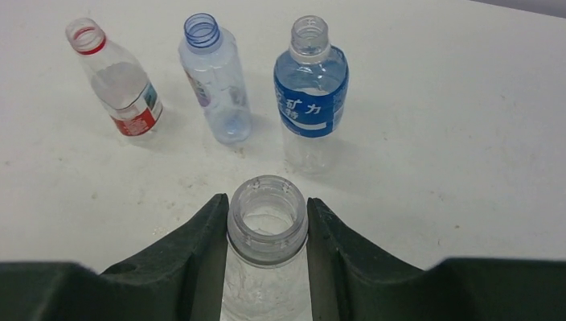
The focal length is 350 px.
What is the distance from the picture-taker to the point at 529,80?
0.480 meters

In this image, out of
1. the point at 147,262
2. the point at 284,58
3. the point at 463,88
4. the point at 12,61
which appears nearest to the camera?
the point at 147,262

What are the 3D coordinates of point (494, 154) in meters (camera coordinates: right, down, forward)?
(0.263, -0.008, 0.437)

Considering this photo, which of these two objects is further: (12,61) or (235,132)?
(12,61)

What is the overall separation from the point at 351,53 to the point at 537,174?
0.925ft

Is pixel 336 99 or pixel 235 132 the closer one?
pixel 336 99

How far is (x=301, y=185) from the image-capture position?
0.426 m

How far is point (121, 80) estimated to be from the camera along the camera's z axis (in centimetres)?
35.7

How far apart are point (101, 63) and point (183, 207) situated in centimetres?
18.3

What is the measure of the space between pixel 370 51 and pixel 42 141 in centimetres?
47.3

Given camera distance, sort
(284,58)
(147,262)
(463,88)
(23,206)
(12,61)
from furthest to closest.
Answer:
1. (12,61)
2. (463,88)
3. (23,206)
4. (284,58)
5. (147,262)

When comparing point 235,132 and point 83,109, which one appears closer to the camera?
point 235,132

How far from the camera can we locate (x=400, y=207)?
1.351ft

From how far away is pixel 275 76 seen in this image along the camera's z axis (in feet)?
0.963

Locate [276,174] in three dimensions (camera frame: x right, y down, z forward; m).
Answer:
(-0.009, 0.018, 0.432)

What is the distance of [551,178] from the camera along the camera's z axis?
422 millimetres

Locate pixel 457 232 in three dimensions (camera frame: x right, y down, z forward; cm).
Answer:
(19.8, 8.1, 39.8)

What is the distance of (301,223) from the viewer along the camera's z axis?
0.130 meters

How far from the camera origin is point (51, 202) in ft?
1.390

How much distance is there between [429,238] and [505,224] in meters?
0.089

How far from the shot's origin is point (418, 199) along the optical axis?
415 millimetres

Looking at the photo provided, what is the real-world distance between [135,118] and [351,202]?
273mm

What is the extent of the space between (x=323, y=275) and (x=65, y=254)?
1.346 ft
